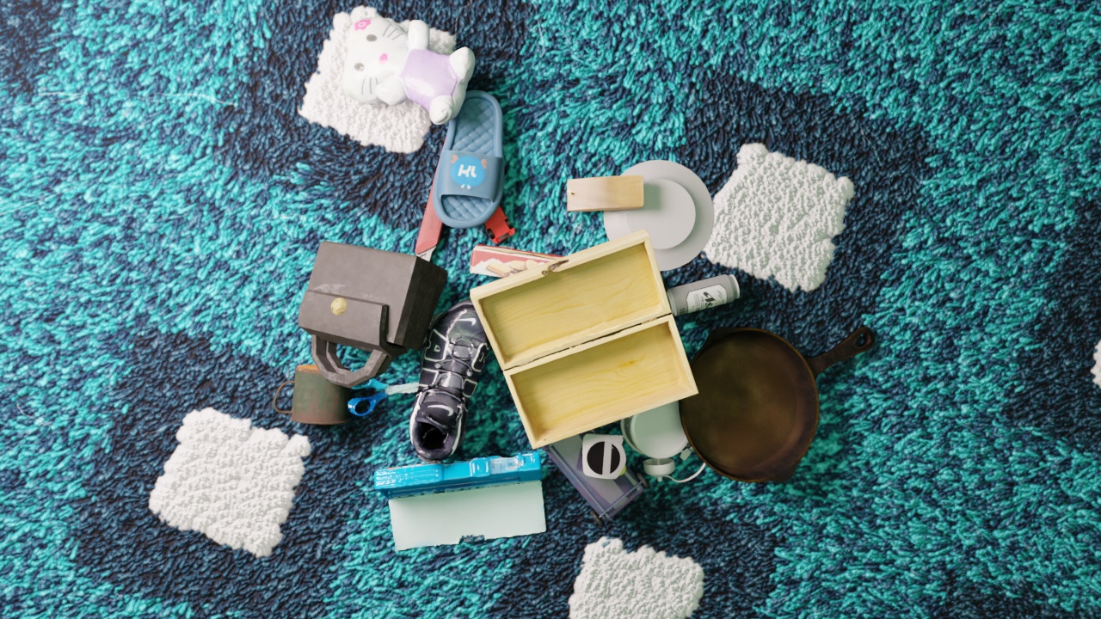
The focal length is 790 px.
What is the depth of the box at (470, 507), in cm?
120.7
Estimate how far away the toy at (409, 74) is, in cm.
116.0
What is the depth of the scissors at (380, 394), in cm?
119.7
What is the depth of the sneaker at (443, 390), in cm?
113.4
